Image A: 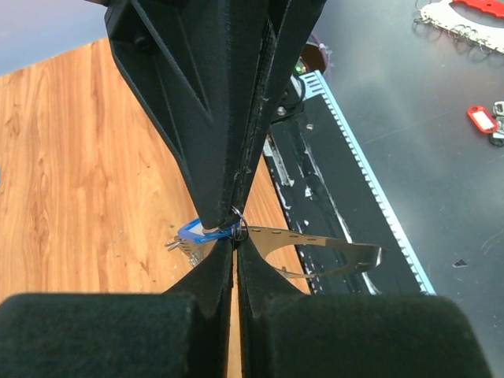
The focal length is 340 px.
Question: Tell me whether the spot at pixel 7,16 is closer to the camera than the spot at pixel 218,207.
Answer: no

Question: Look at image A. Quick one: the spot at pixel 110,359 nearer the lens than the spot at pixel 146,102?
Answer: yes

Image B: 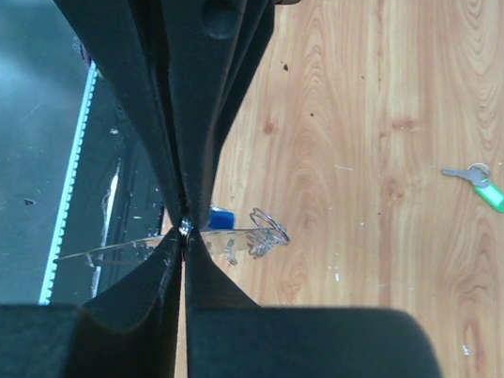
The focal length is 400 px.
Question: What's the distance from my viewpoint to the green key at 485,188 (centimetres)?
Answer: 51.1 cm, roughly.

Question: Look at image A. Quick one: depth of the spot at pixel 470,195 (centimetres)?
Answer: Roughly 43.4 cm from the viewpoint.

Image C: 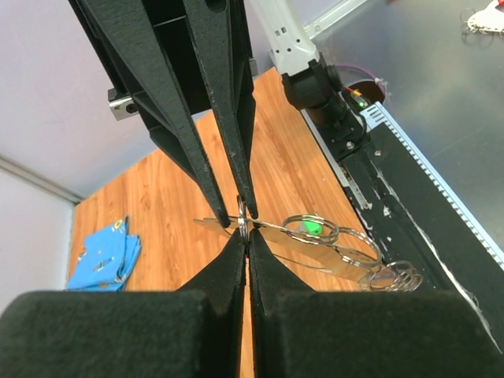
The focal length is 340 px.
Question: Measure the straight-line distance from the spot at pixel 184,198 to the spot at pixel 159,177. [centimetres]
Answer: My estimate is 12.8 cm.

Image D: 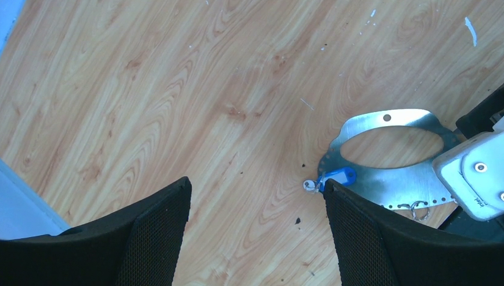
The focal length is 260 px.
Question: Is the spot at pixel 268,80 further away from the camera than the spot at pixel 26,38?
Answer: no

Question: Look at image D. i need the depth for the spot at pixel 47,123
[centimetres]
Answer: About 45.2 cm.

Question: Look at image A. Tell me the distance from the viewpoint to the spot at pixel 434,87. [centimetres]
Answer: Looks like 51.1 cm.

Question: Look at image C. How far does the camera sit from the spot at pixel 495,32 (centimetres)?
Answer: Depth: 56.0 cm.

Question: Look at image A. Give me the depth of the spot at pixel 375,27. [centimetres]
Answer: Estimated at 58.1 cm.

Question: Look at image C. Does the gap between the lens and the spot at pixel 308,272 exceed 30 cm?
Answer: yes

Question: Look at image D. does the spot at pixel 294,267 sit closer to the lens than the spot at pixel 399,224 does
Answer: no

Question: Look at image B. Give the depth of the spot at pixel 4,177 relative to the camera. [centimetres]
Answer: Roughly 48.5 cm from the viewpoint.

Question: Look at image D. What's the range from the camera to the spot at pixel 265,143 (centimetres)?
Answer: Looks like 35.4 cm.

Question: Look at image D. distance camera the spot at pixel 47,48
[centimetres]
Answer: It's roughly 44.7 cm from the lens.

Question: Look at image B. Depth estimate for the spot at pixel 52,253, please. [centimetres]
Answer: I'd say 46.8 cm.

